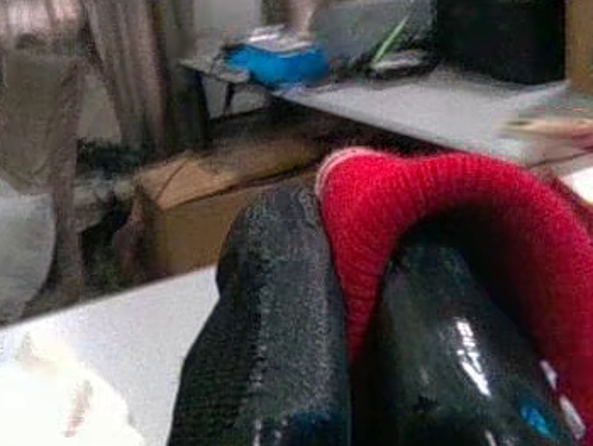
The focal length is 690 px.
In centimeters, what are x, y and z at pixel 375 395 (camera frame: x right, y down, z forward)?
(0.7, 1.6, 6.7)

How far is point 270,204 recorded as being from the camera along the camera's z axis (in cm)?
8.0

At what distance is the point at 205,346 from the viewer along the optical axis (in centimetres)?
6.6

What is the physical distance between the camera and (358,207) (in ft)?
0.235

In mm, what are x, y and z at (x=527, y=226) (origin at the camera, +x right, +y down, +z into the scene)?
(24, 0, 72)

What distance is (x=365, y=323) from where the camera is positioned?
0.233 feet

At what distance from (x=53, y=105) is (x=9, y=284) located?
1.065 ft

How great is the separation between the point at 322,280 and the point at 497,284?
0.89 inches

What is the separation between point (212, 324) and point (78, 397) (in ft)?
1.628

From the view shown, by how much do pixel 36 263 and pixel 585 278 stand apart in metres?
1.229

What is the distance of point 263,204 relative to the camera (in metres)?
0.081

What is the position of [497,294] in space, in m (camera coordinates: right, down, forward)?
(0.022, 0.008, 0.078)

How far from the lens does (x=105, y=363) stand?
59.0 cm

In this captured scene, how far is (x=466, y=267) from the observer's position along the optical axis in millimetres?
76

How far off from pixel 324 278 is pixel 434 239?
0.015m

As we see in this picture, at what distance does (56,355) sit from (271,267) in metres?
0.570

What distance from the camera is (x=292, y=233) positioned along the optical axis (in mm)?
72

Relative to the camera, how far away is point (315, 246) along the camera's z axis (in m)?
0.070
